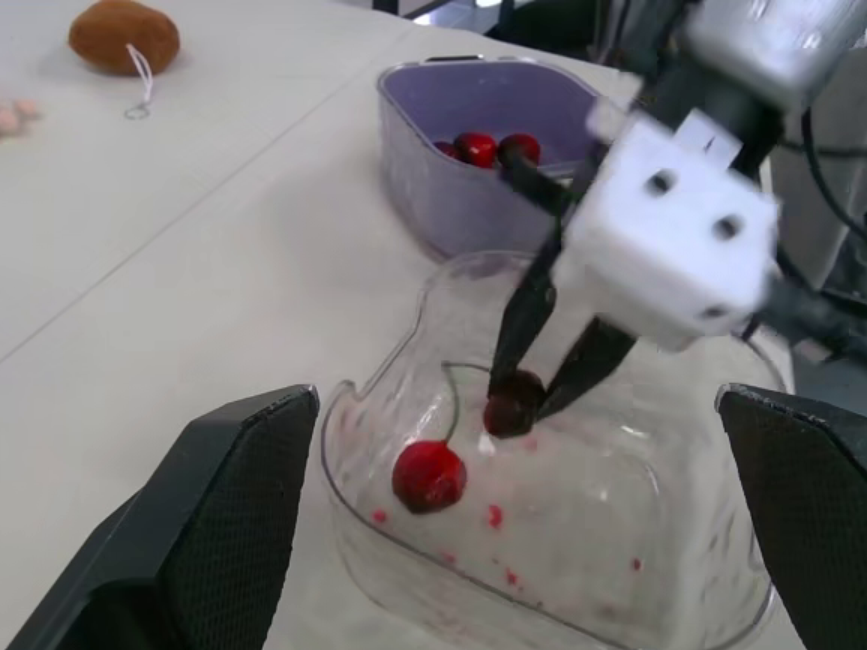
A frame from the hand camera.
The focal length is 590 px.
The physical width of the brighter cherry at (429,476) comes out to 3.2 cm.
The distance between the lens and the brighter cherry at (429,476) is 24.8 cm.
